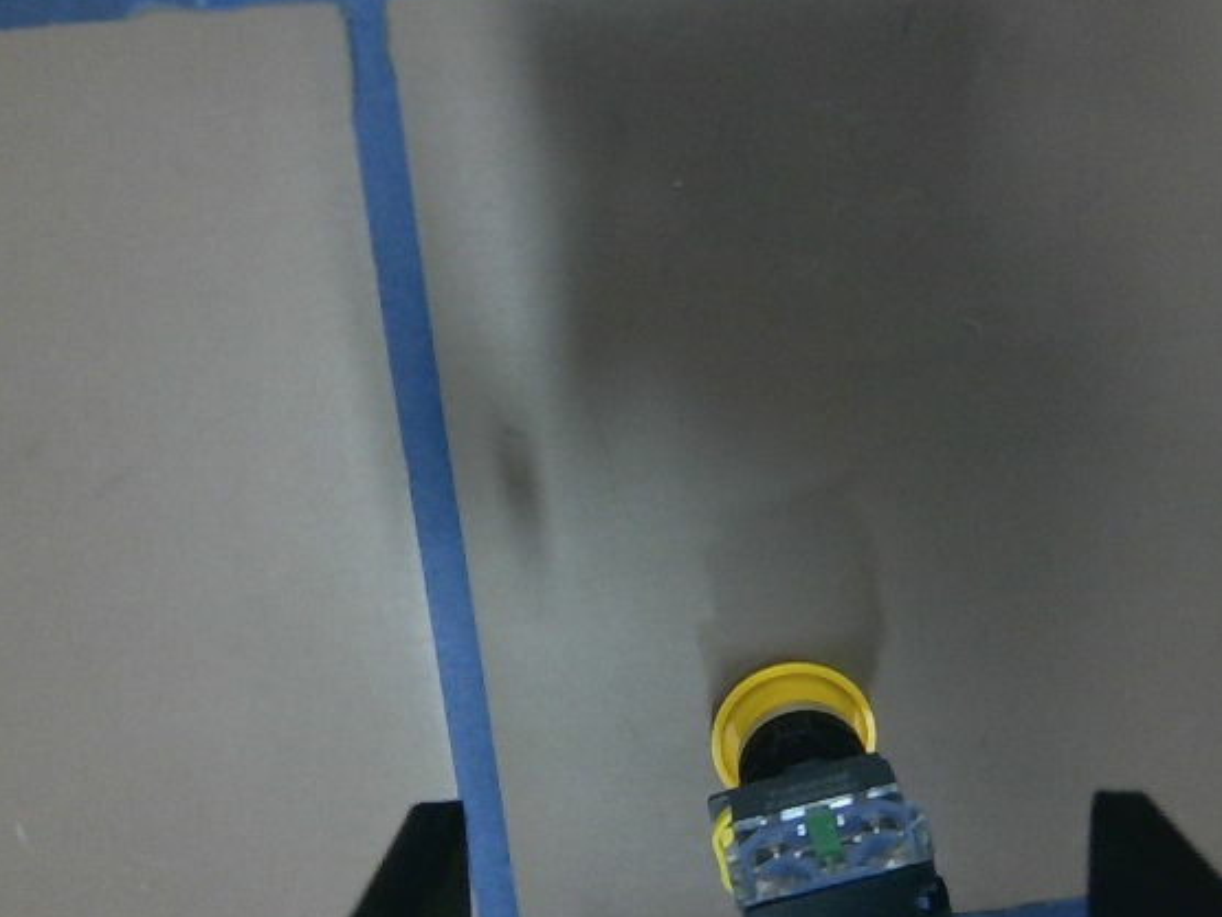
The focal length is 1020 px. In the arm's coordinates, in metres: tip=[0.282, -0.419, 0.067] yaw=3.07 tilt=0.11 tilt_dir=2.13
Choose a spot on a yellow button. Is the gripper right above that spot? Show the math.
Yellow button: pixel (816, 823)
Spot straight below the gripper: (725, 631)
Offset right in the image ≈ 0.011 m
Offset up in the image ≈ -0.013 m
Image right, in the arm's axes = (cos(yaw), sin(yaw)) = (cos(3.07), sin(3.07)) = (-0.997, 0.072)
Image up, in the arm's axes = (-sin(yaw), cos(yaw)) = (-0.072, -0.997)
Move = offset right · image right + offset up · image up = 0.011 · (-0.997, 0.072) + (-0.013) · (-0.072, -0.997) = (-0.010, 0.014) m
Target = tip + move = (0.282, -0.419) + (-0.010, 0.014) = (0.272, -0.405) m
Distance to move = √((-0.010)² + 0.014²) = 0.017 m
Lined up (within 0.02 m)? 0.017 < 0.02, so yes
